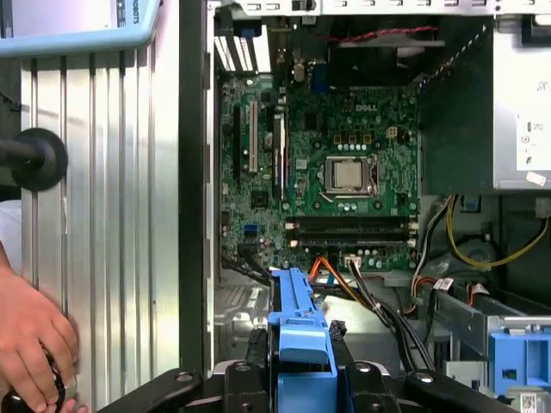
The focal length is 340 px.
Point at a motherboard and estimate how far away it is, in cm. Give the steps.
Pixel: (318, 163)
Endpoints: (318, 88), (318, 253)
Span in pixels = 253 - 88 = 165 px
Physical span ~ 20.2 cm
Depth = focal length * physical span / span in pixels = 340 * 20.2 / 165 = 41.6 cm
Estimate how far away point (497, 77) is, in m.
0.278
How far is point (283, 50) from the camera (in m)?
0.355
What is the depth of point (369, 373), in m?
0.105
